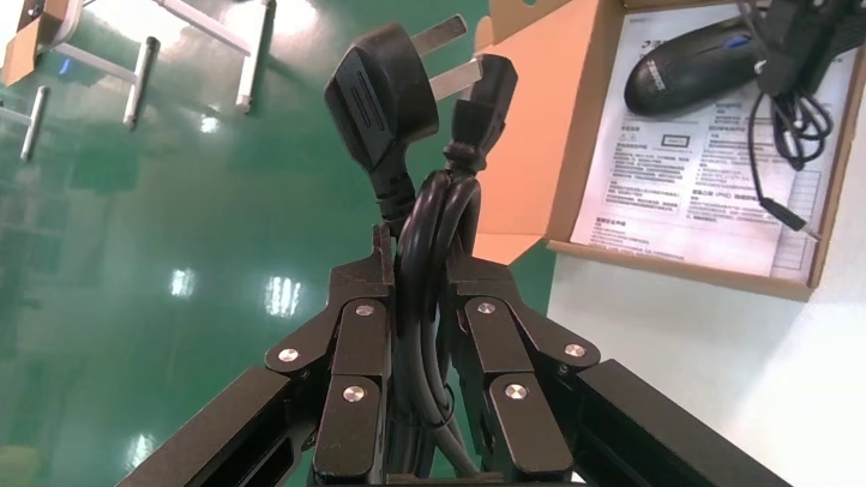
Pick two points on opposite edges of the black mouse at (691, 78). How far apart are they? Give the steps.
Real size ≈ 5.8 cm
Endpoints: (677, 38), (701, 103)
Size in the image = √((701 - 677)² + (103 - 38)²) = 69 px
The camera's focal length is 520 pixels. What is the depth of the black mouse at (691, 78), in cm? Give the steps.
Depth = focal length · real size / size in the image = 520 · 5.8 / 69 = 43.7 cm
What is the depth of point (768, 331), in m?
0.400
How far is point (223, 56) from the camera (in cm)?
214.6
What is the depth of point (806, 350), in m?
0.385
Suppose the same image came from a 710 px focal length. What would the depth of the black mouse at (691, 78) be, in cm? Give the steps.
Depth = focal length · real size / size in the image = 710 · 5.8 / 69 = 59.7 cm
